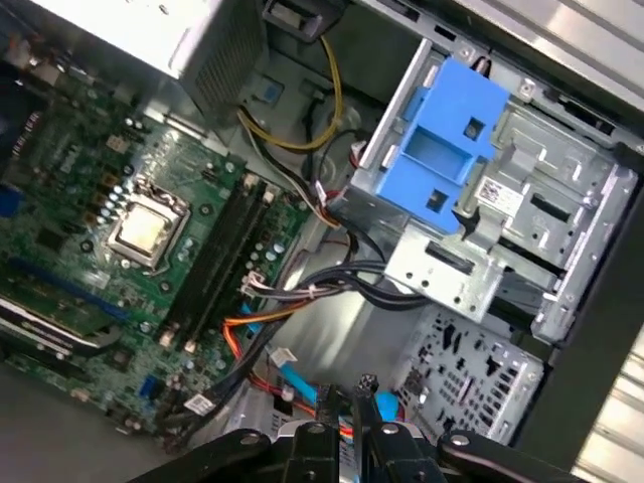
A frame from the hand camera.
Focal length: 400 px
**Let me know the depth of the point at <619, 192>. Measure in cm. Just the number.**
21.5

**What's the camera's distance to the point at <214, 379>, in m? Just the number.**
0.348

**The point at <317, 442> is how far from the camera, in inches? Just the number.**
4.2

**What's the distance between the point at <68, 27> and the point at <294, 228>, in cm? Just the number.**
20.7

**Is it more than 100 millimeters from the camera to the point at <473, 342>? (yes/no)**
Yes

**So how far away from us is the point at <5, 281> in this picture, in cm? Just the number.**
28.7

